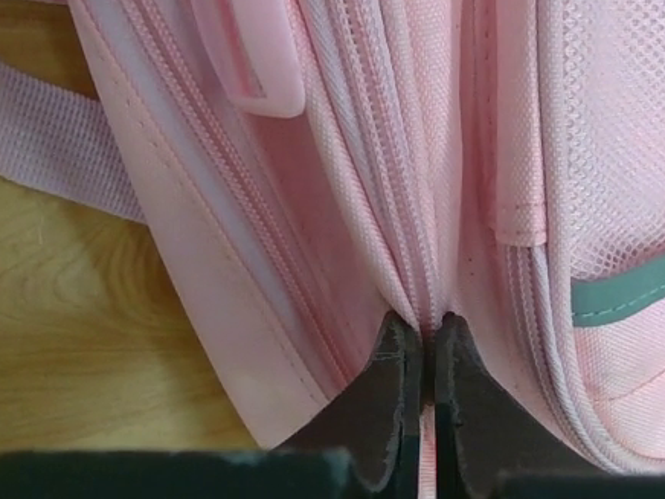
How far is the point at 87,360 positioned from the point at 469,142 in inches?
4.32

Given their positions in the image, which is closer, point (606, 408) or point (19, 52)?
point (606, 408)

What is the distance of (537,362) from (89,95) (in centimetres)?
12.5

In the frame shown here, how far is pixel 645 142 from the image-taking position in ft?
0.435

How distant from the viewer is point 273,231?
138 millimetres

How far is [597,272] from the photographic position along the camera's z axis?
133mm

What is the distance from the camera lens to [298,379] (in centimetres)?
15.9

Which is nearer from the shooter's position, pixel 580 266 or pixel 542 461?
pixel 542 461

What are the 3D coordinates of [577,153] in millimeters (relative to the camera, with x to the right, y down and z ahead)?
(48, -19, 123)

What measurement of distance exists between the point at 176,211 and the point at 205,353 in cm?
5.7

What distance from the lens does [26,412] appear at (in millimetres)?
165

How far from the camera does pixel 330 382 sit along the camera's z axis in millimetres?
151

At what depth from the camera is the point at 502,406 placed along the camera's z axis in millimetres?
90

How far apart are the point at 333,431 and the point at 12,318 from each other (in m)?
0.108

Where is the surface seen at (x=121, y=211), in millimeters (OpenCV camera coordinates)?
(-52, -10, 177)

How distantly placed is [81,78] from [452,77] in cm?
9.9

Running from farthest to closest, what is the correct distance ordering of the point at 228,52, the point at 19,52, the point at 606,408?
1. the point at 19,52
2. the point at 606,408
3. the point at 228,52

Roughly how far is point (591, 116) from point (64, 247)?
0.126 meters

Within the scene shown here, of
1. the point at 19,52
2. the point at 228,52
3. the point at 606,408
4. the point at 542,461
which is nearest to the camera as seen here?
the point at 542,461

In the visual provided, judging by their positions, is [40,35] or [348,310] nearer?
[348,310]

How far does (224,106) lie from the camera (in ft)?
0.425

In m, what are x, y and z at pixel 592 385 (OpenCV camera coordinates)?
(0.056, 0.029, 0.136)

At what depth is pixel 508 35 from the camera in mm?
116
